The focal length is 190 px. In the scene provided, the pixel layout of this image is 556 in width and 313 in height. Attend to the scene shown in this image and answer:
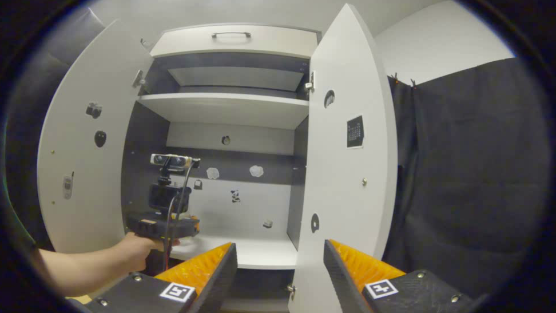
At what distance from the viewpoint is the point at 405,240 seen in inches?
31.99

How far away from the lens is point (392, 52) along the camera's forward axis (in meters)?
1.21

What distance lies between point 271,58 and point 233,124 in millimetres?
299

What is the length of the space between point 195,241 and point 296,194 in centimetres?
36.0

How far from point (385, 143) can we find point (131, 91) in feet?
1.72

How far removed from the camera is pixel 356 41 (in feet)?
0.64

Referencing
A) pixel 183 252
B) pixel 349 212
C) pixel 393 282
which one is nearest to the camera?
pixel 393 282

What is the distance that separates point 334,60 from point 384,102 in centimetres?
18.3

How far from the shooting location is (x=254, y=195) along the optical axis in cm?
64.2

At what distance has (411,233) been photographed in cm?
79.0

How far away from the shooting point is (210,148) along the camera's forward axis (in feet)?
2.09

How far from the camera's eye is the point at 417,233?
75.0cm

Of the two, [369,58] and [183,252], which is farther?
[183,252]

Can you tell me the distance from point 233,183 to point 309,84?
450 millimetres

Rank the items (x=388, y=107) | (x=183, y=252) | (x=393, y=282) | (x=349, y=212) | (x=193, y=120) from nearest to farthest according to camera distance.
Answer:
(x=393, y=282) → (x=388, y=107) → (x=349, y=212) → (x=183, y=252) → (x=193, y=120)

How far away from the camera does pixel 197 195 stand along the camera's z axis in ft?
2.01

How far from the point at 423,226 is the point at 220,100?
3.893ft

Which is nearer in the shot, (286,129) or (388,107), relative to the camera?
(388,107)

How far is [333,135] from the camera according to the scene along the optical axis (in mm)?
277

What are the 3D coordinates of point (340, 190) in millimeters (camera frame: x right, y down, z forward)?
(84, 52, 234)

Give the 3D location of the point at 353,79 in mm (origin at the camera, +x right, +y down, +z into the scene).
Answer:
(102, -121, 216)

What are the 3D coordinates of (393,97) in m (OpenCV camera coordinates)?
(0.705, -0.424, 0.916)

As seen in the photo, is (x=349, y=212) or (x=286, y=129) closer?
(x=349, y=212)
